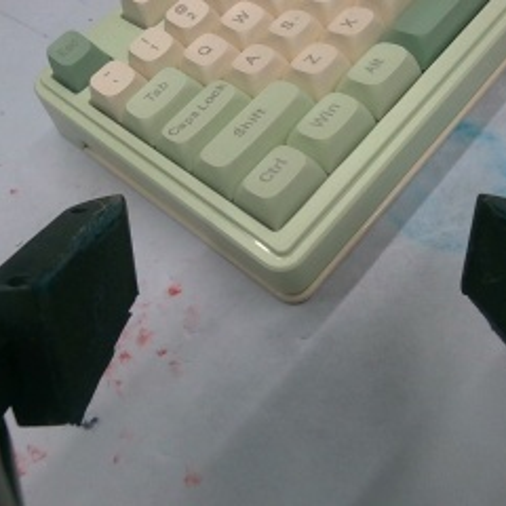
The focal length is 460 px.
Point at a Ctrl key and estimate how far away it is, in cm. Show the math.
Pixel: (281, 184)
Opposite edges: (254, 214), (305, 155)
Size in pixels = √((305 - 254)² + (214 - 155)²) = 78 px
Actual size ≈ 2.2 cm
Depth = focal length · actual size / size in pixels = 460 · 2.2 / 78 = 13.0 cm
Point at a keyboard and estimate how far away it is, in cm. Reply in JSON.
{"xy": [264, 110], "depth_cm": 14.0}
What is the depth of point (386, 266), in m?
0.14
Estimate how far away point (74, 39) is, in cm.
17.0
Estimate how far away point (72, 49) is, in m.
0.17
